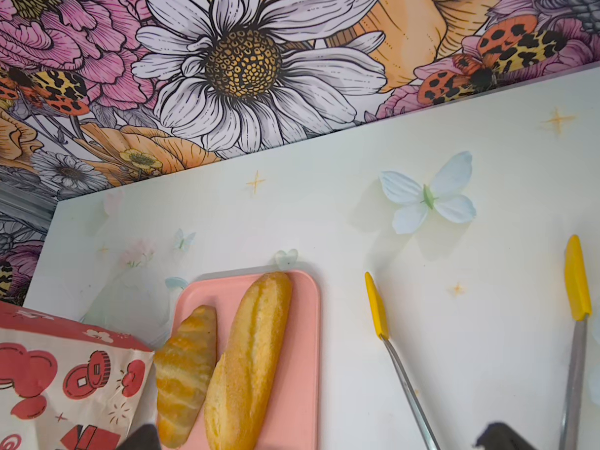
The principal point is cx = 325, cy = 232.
Express the long loaf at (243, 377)'s location in a fingertip-centered frame whose axes match the camera (x right, y down, z forward). Units: centimetres.
Answer:
(-8.2, 7.7, 25.0)
